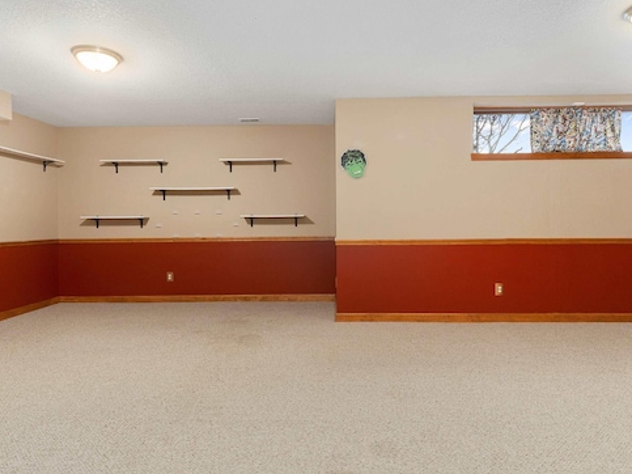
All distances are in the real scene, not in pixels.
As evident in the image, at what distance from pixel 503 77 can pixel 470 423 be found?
10.9 ft

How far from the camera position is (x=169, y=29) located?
9.85 feet

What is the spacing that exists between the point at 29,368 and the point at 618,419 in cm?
414

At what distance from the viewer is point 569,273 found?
4800mm

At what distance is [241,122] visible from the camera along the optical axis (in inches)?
235

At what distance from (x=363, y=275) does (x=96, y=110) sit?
3.93 metres

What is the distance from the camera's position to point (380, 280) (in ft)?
16.1

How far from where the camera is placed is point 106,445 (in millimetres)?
2189

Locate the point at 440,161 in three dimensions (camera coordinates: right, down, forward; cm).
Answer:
(146, -89, 484)

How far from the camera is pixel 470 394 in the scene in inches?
111

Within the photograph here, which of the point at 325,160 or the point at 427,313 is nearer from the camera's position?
the point at 427,313

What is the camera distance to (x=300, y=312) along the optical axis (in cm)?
539

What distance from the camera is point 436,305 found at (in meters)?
4.88

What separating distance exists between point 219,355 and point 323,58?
108 inches

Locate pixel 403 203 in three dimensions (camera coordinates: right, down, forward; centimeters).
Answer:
(104, -40, 489)

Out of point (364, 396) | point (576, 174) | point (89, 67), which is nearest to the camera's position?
point (364, 396)

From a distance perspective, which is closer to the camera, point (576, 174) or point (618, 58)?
point (618, 58)

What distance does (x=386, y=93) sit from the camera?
4645mm

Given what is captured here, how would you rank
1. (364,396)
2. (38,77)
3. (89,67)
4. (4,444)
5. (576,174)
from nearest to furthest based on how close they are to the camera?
1. (4,444)
2. (364,396)
3. (89,67)
4. (38,77)
5. (576,174)

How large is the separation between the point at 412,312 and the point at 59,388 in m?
3.51

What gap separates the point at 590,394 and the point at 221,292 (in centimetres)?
468

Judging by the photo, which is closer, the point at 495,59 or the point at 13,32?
the point at 13,32

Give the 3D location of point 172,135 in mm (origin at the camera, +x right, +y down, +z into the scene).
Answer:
(-2134, -1511, 6140)
